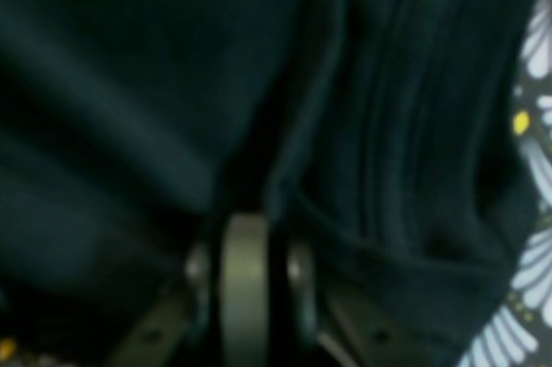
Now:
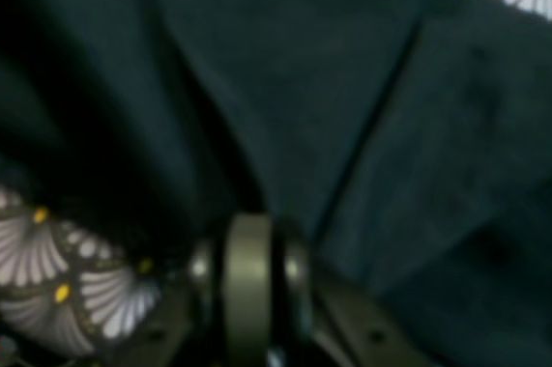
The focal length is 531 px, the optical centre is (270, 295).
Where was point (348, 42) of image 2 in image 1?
out of view
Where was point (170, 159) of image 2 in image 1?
out of view
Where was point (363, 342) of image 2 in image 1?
on the gripper
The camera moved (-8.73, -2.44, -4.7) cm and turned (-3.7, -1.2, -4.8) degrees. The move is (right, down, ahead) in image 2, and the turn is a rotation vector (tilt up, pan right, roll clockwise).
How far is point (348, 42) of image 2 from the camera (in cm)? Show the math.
Match in image 1: out of view, so can't triangulate
Estimated depth: about 16.3 cm
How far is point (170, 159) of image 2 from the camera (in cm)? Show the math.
Match in image 1: out of view, so can't triangulate
Estimated depth: about 14.9 cm
